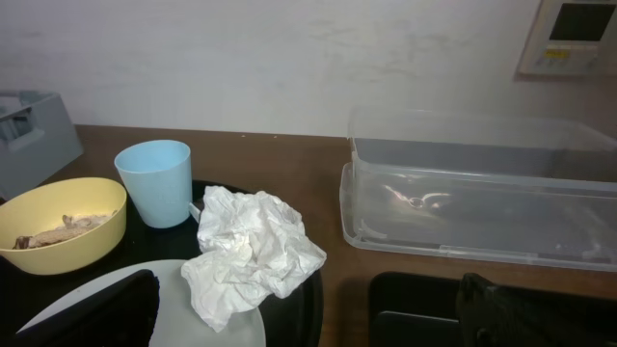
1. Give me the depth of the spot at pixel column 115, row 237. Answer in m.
In camera coordinates, the spot at pixel column 115, row 237 has a depth of 0.321 m.
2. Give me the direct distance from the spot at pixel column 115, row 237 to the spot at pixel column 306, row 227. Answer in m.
The spot at pixel column 115, row 237 and the spot at pixel column 306, row 227 sit about 0.206 m from each other.
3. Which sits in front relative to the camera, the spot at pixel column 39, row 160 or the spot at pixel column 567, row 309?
In the comparison between the spot at pixel column 39, row 160 and the spot at pixel column 567, row 309, the closer to the camera is the spot at pixel column 567, row 309.
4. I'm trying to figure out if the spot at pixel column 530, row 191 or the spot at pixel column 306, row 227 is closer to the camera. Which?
Comparing how far the spot at pixel column 530, row 191 and the spot at pixel column 306, row 227 are from the camera, the nearer is the spot at pixel column 530, row 191.
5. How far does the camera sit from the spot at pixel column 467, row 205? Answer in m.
From the lens, the spot at pixel column 467, row 205 is about 0.314 m away.
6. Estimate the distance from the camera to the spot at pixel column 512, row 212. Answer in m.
From where the picture was taken, the spot at pixel column 512, row 212 is about 0.313 m away.
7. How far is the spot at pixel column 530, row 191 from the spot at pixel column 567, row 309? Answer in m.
distance from the spot at pixel column 530, row 191 to the spot at pixel column 567, row 309 is roughly 0.101 m
